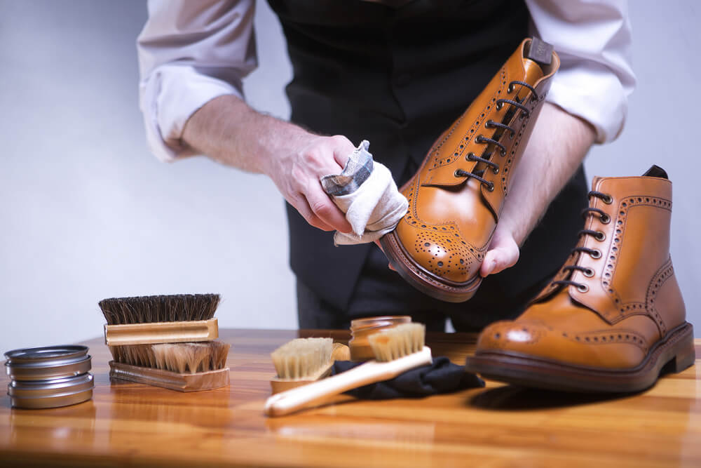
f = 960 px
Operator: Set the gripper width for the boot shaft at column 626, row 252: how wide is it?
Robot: 0.091 m
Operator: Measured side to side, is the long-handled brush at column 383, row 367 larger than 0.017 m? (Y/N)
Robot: Y
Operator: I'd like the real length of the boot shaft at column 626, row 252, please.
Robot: 0.137 m
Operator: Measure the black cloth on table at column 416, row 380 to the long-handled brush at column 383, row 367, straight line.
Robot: 0.031 m
